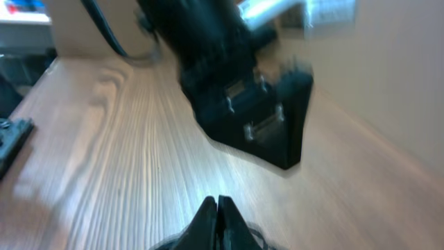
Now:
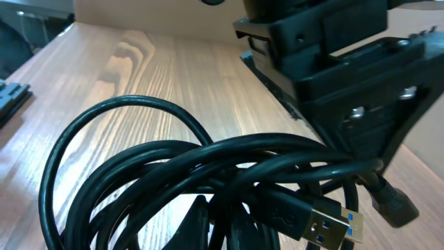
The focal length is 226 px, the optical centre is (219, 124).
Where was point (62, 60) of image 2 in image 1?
[54, 93]
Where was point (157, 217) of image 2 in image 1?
[153, 202]
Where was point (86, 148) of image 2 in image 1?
[89, 161]
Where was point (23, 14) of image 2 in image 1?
[3, 57]
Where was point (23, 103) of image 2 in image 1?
[28, 134]
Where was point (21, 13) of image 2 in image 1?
[2, 56]
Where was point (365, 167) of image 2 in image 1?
moved
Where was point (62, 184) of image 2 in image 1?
[75, 190]
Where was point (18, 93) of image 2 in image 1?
[23, 126]
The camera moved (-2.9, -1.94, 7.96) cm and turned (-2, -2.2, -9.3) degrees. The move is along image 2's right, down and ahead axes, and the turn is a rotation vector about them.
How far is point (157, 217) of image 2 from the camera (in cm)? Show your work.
Same point in image 1: (153, 202)
Lens distortion: small
Corrected for the turn = (153, 202) rotated by (2, 2.2, 9.3) degrees = (152, 182)
Disparity in y = 182 - 217 = -35 px
Pixels from centre = 182 - 124 = 58 px
Depth = (focal length * move down - pixels from centre * move ahead) / disparity = (226 * (-1.94) - 58 * 7.96) / (-35) = (-438.44 - 461.68) / (-35) = -900.12 / (-35) = 25.7 cm
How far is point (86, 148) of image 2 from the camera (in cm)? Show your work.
Same point in image 1: (89, 161)
Lens distortion: small
Corrected for the turn = (89, 161) rotated by (2, 2.2, 9.3) degrees = (97, 132)
Disparity in y = 132 - 148 = -16 px
Pixels from centre = 132 - 124 = 8 px
Depth = (focal length * move down - pixels from centre * move ahead) / disparity = (226 * (-1.94) - 8 * 7.96) / (-16) = (-438.44 - 63.68) / (-16) = -502.12 / (-16) = 31.4 cm
